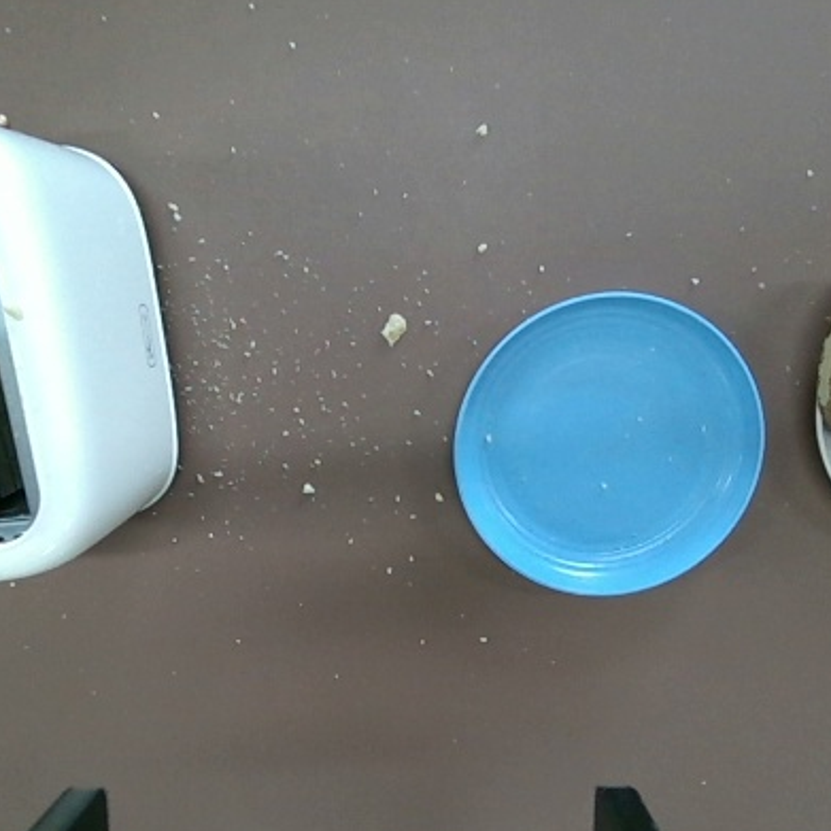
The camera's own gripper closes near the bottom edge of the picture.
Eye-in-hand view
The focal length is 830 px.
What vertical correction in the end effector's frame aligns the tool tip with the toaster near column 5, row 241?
15.7 cm up
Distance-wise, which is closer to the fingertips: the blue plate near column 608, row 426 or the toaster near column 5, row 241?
the toaster
